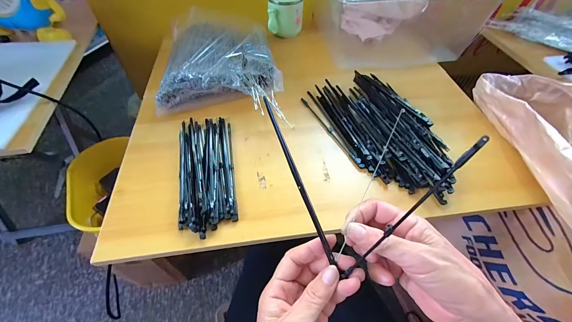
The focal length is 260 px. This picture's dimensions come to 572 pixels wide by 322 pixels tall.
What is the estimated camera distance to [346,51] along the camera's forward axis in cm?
56.0

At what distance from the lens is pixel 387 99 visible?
0.430 m

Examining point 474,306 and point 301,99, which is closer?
point 474,306

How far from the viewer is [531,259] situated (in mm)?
365

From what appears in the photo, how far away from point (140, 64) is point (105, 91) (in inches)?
32.60

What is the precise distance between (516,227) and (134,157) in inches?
23.04

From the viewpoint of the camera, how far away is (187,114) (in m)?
0.439

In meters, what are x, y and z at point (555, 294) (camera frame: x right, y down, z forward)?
(0.346, 0.171, 0.332)

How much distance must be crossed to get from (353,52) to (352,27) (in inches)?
4.04

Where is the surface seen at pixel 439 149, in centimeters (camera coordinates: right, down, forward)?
(21.6, -1.7, 36.2)

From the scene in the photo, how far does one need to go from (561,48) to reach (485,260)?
2.037ft

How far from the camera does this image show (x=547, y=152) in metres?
0.337

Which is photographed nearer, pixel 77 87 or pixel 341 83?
pixel 341 83

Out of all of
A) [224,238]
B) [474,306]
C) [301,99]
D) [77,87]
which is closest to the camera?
[474,306]

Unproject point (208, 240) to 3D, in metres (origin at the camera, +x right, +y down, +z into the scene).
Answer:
(-0.093, 0.095, 0.309)

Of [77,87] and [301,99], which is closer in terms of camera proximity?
[301,99]

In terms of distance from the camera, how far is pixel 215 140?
0.404 m

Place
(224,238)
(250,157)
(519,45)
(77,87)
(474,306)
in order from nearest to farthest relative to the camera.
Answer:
(474,306) → (224,238) → (250,157) → (519,45) → (77,87)

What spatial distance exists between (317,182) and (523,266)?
321 millimetres

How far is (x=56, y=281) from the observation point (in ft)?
2.532

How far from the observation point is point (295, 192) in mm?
350

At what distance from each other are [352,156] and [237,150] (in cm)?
17.4

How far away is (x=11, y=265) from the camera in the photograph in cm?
78.9
